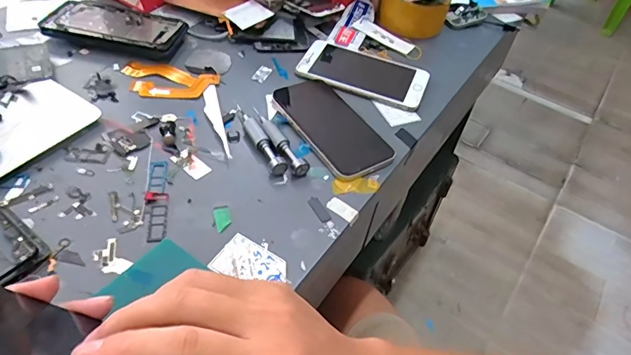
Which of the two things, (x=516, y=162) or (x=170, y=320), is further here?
(x=516, y=162)

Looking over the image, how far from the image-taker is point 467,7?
681 mm

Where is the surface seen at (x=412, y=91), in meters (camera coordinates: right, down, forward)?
(0.116, -0.103, 0.535)

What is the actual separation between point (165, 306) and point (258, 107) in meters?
0.302

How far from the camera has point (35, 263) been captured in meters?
0.339

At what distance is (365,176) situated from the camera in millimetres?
440

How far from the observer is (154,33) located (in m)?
0.557

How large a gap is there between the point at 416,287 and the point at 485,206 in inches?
15.69

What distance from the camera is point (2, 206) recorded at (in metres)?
0.375

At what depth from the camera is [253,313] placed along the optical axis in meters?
0.234

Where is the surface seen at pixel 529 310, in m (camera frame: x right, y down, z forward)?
(0.557, 0.346, 1.163)

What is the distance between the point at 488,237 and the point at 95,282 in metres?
1.217

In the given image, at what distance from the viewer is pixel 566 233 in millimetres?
1347

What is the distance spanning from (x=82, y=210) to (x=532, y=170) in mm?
1517

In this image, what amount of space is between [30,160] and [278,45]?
0.315 metres

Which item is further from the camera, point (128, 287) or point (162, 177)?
point (162, 177)

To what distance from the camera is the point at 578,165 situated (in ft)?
5.189

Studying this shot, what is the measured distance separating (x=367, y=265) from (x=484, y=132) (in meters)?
1.030

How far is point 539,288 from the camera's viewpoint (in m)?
1.205

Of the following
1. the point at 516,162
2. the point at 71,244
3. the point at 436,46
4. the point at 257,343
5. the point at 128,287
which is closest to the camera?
the point at 257,343

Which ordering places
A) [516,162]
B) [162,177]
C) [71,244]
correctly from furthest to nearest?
[516,162]
[162,177]
[71,244]

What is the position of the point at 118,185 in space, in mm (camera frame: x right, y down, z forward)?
(-178, 7, 403)

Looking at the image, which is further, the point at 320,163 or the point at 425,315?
the point at 425,315
